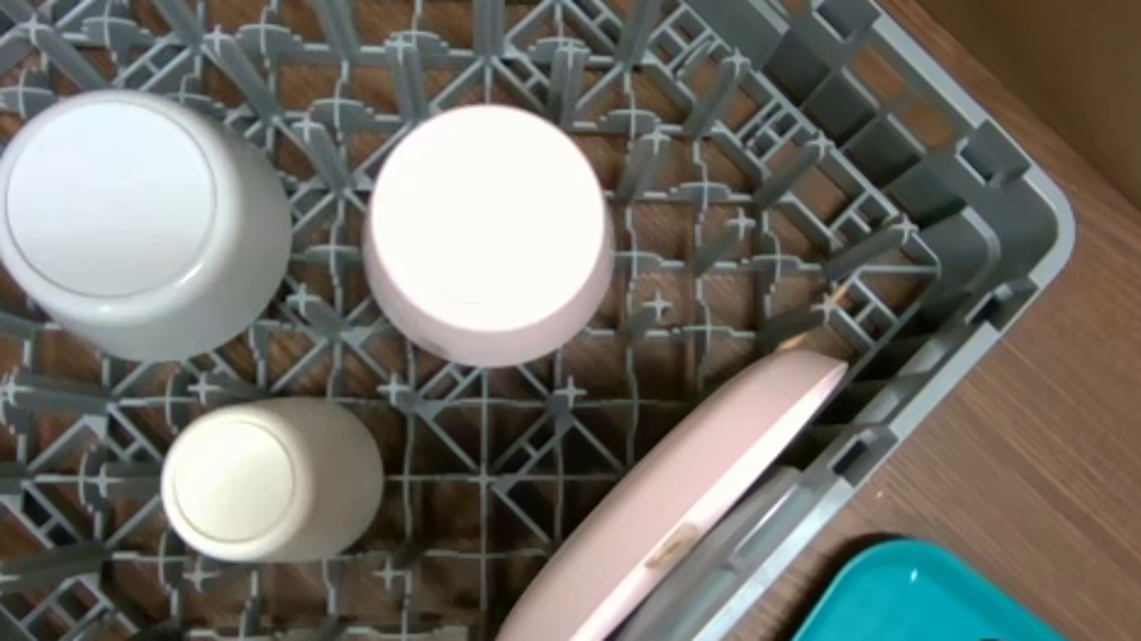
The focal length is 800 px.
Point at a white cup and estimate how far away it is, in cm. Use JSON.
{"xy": [140, 203], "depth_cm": 31.4}
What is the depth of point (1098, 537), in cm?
45.1
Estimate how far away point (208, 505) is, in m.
0.288
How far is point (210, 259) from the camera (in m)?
0.318
